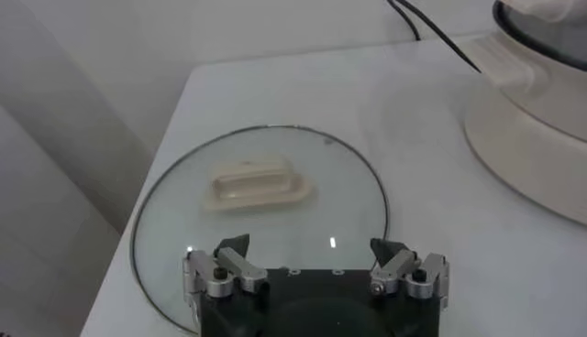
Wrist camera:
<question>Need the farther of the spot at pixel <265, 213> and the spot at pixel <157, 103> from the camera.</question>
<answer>Of the spot at pixel <265, 213> and the spot at pixel <157, 103>, the more remote from the camera is the spot at pixel <157, 103>.</answer>
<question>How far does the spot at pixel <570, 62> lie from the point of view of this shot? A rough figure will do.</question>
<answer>The camera is separated from the spot at pixel <570, 62> by 23 cm.</answer>
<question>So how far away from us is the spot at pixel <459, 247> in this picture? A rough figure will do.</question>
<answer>From the lens, the spot at pixel <459, 247> is about 29 cm away.</answer>
